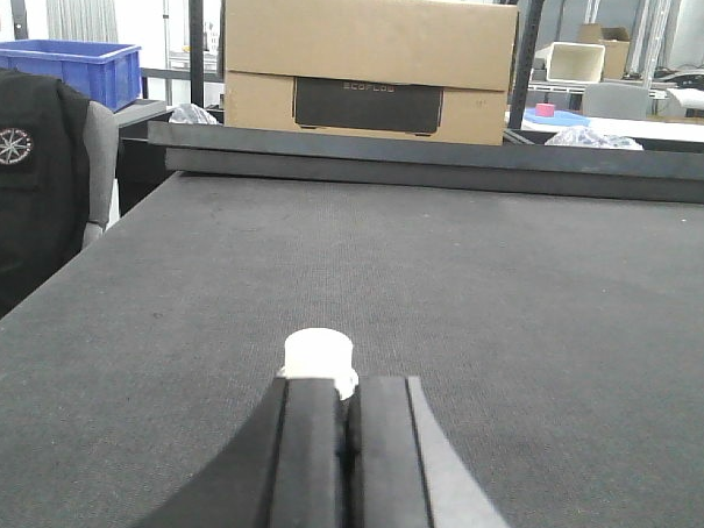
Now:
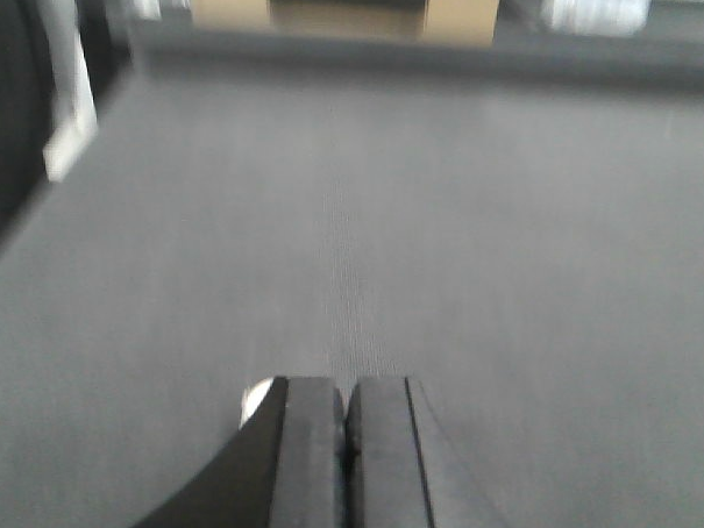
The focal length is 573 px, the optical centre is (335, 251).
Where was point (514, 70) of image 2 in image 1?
[526, 174]
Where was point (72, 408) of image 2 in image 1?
[79, 418]
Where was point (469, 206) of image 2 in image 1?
[494, 269]
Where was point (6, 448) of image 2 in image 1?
[2, 449]
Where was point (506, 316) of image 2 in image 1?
[546, 355]
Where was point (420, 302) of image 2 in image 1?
[452, 342]
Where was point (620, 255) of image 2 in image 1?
[658, 308]
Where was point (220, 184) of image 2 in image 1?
[245, 250]
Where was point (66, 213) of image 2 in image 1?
[92, 267]
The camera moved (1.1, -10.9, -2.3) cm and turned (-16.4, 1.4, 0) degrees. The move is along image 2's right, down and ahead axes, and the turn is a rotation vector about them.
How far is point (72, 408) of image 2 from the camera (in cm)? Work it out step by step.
In image 1: (79, 418)
Lens distortion: small
Without the rotation = (79, 418) rotated by (16.4, -1.4, 0) degrees = (73, 250)
Parallax in y = 250 - 408 = -158 px
Pixels from centre = 250 - 251 = -1 px
Depth = (focal length * move down - pixels from centre * move ahead) / parallax = (573 * (-10.9) - (-1) * (-2.3)) / (-158) = (-6245.7 - 2.3) / (-158) = -6248 / (-158) = 39.5 cm
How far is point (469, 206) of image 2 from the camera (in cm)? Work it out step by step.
In image 1: (494, 269)
Lens distortion: small
Without the rotation = (494, 269) rotated by (16.4, -1.4, 0) degrees = (484, 102)
Parallax in y = 102 - 206 = -104 px
Pixels from centre = 102 - 251 = -149 px
Depth = (focal length * move down - pixels from centre * move ahead) / parallax = (573 * (-10.9) - (-149) * (-2.3)) / (-104) = (-6245.7 - 342.7) / (-104) = -6588.4 / (-104) = 63.3 cm
